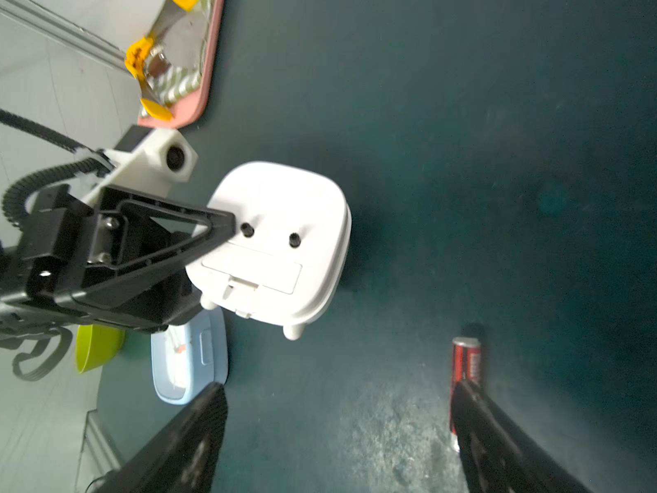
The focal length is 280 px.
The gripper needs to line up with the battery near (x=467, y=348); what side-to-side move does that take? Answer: Right: 6.9 centimetres.
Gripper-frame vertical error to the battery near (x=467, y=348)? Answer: Down: 2.2 centimetres.
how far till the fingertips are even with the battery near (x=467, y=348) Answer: 4.3 centimetres.
